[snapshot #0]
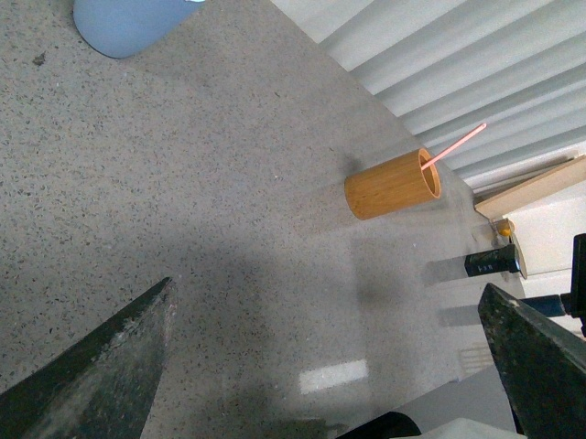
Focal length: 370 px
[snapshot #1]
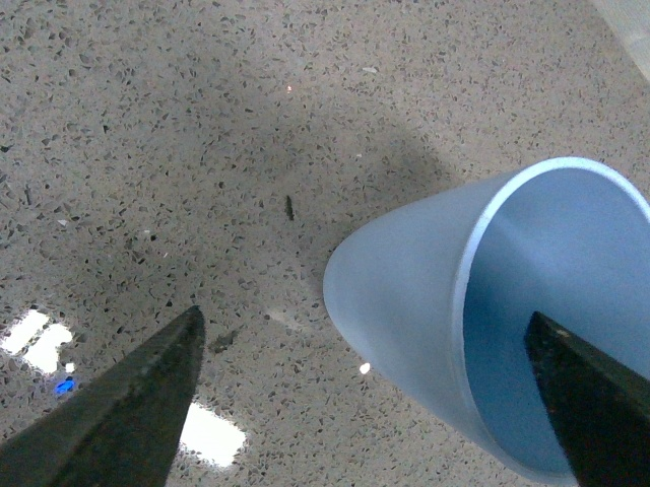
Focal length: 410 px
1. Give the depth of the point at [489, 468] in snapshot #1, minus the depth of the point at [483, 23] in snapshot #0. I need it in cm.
-43.0 centimetres.
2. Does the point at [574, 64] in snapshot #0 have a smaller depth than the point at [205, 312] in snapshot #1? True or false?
False.
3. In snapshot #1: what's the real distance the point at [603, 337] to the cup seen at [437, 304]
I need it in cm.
7.5 centimetres.
